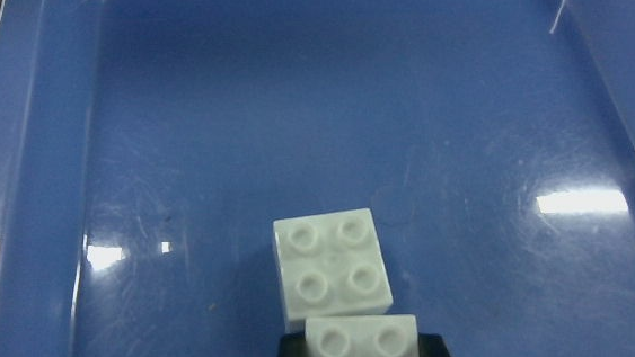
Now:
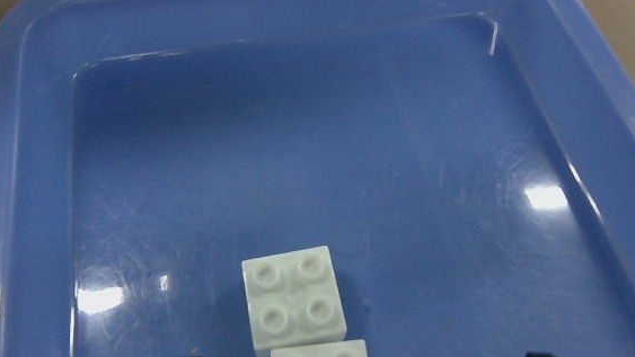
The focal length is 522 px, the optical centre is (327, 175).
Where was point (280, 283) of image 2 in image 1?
[317, 247]
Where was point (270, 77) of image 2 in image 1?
[316, 24]
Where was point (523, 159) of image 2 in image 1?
[587, 143]
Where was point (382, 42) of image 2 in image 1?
[441, 2]
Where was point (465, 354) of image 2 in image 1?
[511, 345]
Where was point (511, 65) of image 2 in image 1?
[578, 43]
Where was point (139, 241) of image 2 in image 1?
[160, 182]
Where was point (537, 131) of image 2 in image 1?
[603, 115]
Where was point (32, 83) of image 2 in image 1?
out of view
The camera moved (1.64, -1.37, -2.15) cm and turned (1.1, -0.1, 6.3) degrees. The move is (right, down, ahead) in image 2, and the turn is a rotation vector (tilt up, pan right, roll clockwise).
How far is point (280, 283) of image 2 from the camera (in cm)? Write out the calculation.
Match in image 1: (317, 247)
Lens distortion: small
Without the rotation = (317, 247) rotated by (-1.1, 0.1, -6.3) degrees = (326, 258)
Disparity in x = 326 - 280 = 46 px
Pixels from centre = 326 - 327 = -1 px
Depth = (focal length * move right - pixels from centre * move ahead) / disparity = (522 * 1.64 - (-1) * (-2.15)) / 46 = (856.08 - 2.15) / 46 = 853.93 / 46 = 18.6 cm
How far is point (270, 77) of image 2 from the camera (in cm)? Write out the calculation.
Match in image 1: (316, 24)
Lens distortion: small
Without the rotation = (316, 24) rotated by (-1.1, 0.1, -6.3) degrees = (301, 37)
Disparity in y = 37 - 77 = -40 px
Pixels from centre = 37 - 175 = -138 px
Depth = (focal length * move down - pixels from centre * move ahead) / disparity = (522 * (-1.37) - (-138) * (-2.15)) / (-40) = (-715.14 - 296.7) / (-40) = -1011.84 / (-40) = 25.3 cm
